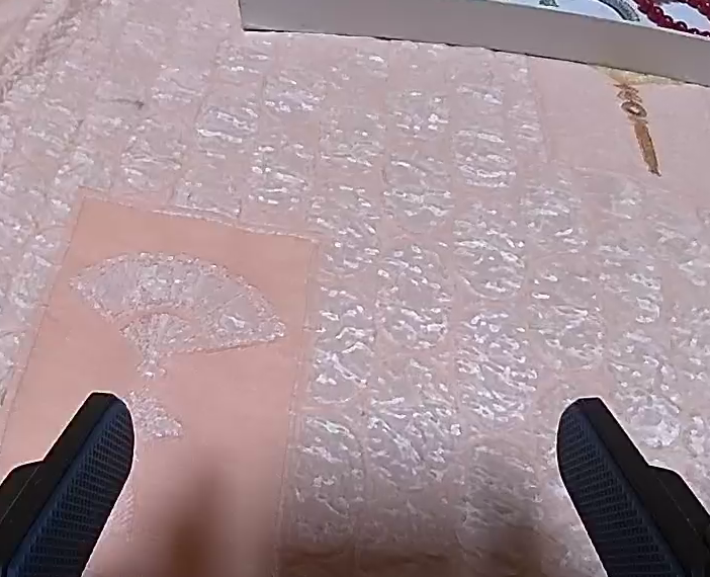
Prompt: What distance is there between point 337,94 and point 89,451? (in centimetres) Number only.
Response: 20.9

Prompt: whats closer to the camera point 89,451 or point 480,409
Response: point 89,451

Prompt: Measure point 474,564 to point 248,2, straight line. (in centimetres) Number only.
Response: 26.3

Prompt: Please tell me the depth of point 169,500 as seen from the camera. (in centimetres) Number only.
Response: 17.1

